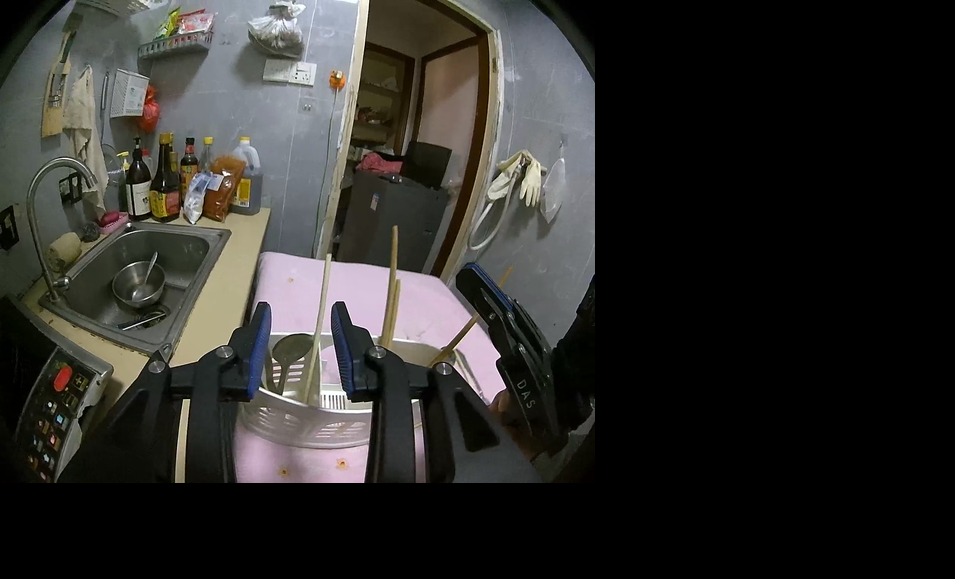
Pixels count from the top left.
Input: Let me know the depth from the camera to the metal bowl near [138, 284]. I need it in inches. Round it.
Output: 21 inches.
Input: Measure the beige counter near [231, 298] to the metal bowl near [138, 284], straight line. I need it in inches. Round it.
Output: 15 inches.
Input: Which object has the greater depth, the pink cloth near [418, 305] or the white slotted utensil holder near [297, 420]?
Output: The pink cloth.
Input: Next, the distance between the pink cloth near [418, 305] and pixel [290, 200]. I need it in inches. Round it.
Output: 22 inches.
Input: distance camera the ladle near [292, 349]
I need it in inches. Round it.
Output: 7 inches.
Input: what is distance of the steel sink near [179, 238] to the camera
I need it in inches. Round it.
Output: 22 inches.
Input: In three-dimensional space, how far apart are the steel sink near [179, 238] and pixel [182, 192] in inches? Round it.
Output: 8 inches.
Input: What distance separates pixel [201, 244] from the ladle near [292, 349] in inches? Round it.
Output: 19 inches.
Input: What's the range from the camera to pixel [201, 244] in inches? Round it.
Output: 22 inches.
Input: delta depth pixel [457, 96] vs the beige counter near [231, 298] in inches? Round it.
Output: 24 inches.
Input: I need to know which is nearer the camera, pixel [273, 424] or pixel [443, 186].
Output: Pixel [273, 424].
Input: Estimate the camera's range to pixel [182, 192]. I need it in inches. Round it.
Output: 27 inches.
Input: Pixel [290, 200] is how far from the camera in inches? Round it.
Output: 32 inches.
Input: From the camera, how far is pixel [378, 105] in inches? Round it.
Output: 68 inches.
